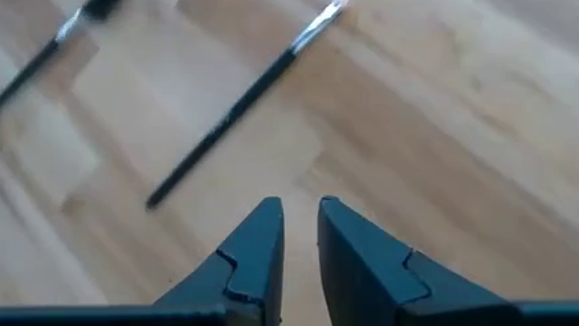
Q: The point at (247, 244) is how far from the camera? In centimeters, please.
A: Measured from the camera, the point at (247, 244) is 7.8 centimeters away.
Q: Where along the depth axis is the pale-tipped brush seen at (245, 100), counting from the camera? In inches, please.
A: The z-distance from the camera to the pale-tipped brush seen at (245, 100) is 8.3 inches.
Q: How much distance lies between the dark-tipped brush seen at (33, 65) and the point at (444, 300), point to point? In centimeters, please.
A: The distance from the dark-tipped brush seen at (33, 65) to the point at (444, 300) is 26.2 centimeters.
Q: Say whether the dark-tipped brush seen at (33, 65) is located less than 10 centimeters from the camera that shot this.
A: no
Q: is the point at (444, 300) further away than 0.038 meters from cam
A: yes
